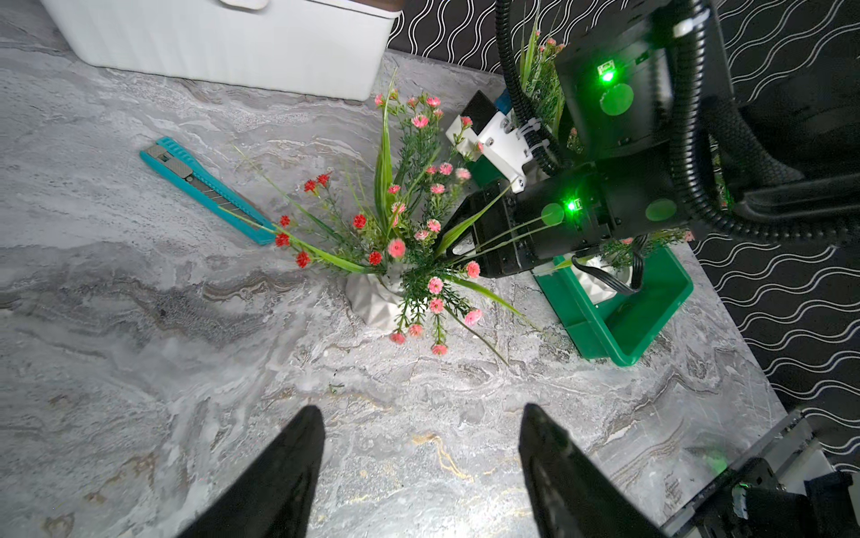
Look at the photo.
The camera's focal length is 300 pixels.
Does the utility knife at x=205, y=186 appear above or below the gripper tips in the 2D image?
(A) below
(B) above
B

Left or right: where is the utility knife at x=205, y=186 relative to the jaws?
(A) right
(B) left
B

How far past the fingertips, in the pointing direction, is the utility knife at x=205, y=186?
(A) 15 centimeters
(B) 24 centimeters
B

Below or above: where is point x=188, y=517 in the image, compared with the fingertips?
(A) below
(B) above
A

